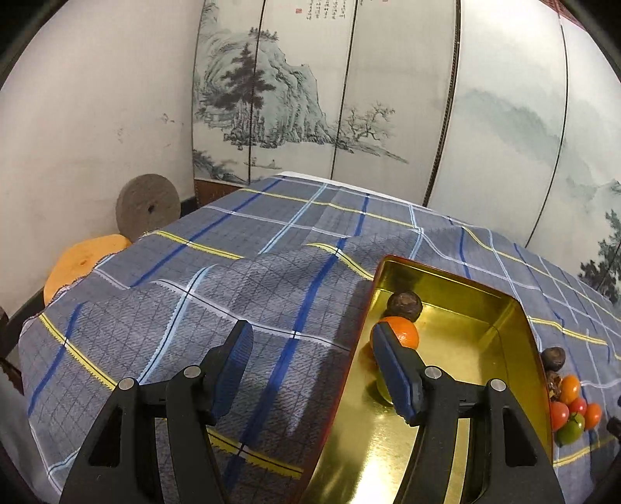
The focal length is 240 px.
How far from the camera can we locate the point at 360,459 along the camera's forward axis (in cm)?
11.4

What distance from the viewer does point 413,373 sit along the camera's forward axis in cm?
6.8

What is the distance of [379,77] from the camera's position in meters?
0.724

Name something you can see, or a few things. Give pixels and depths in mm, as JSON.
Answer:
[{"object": "dark brown fruit", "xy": [406, 305], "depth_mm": 209}, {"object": "orange fruit", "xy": [404, 332], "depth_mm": 169}, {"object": "painted folding screen", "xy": [349, 97], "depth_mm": 863}, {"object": "grey stone disc", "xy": [148, 206], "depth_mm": 1159}]

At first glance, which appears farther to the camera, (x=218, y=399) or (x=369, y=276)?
(x=369, y=276)

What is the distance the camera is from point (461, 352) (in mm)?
191

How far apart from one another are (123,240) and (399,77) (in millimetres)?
1104

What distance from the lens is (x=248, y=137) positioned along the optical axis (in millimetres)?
1160

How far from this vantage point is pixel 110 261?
237 mm

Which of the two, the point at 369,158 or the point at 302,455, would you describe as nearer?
the point at 302,455

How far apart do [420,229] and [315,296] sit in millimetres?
203

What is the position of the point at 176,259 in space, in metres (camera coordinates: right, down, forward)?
(-0.166, -0.004, 0.261)

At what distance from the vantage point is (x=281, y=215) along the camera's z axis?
38.5 centimetres

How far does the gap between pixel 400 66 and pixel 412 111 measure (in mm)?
207

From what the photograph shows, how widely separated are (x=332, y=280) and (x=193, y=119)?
61.62 inches

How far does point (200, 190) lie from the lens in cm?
151.6

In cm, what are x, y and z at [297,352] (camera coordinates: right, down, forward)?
(-1.1, 7.0, 17.5)

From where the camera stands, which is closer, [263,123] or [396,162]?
[396,162]
